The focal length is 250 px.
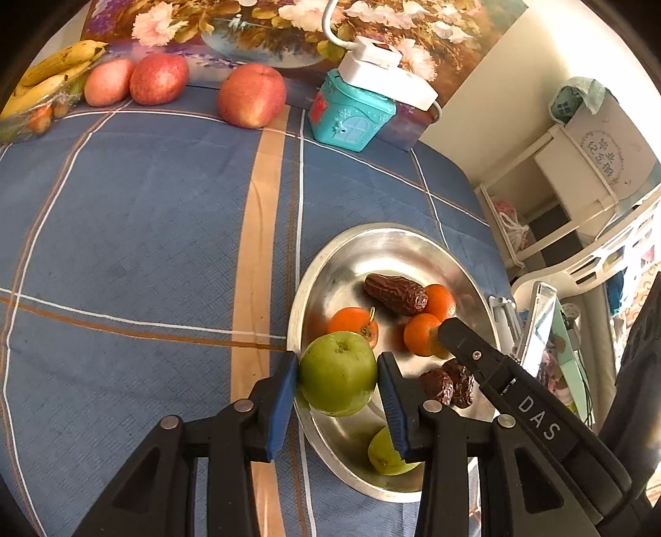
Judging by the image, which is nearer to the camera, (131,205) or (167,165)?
(131,205)

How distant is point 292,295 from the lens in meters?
0.182

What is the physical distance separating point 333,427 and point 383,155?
1.111 feet

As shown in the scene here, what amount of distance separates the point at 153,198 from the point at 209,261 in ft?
0.243

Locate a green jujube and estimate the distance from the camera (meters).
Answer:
(337, 372), 0.103 meters

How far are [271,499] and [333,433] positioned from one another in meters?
0.064

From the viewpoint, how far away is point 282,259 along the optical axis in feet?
0.611

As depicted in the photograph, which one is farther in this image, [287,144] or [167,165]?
[287,144]

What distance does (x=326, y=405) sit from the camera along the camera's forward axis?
0.353 feet

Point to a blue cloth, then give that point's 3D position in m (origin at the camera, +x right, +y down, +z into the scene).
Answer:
[145, 215], at (-0.140, -0.055, 0.143)

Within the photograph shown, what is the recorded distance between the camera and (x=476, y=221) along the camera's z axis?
0.392 m

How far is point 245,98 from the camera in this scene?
7.23 inches

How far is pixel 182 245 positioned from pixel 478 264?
1.206ft

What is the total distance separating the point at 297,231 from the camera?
19.8 centimetres

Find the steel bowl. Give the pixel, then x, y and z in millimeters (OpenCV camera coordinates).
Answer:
[413, 244], at (75, -43, 229)

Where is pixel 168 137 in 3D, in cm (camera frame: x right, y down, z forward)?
(-15.9, -14.6, 17.1)

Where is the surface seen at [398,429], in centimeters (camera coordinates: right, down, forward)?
(2.1, 4.6, 7.3)

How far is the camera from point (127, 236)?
0.133 metres

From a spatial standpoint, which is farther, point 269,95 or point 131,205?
point 269,95

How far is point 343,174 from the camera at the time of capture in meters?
0.254
